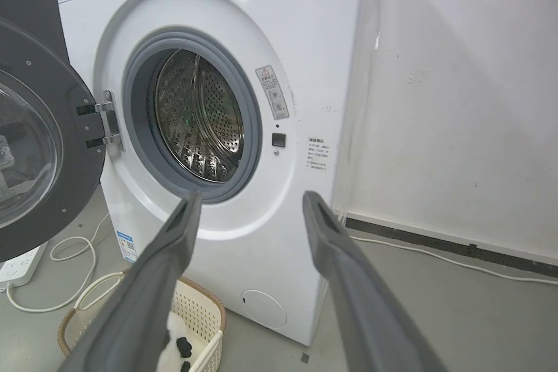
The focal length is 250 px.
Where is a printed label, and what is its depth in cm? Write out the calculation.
Pixel: (265, 73)
Edges: (263, 67), (283, 118)
Size in pixels = √((283 - 263)² + (118 - 67)²) = 55 px
Real size ≈ 8.0 cm
Depth = focal length · real size / size in pixels = 250 · 8.0 / 55 = 36.4 cm
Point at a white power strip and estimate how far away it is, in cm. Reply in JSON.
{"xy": [17, 270], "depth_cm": 77.3}
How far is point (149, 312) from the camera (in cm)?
6.6
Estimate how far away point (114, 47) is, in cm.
50.2
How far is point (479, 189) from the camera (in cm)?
72.4
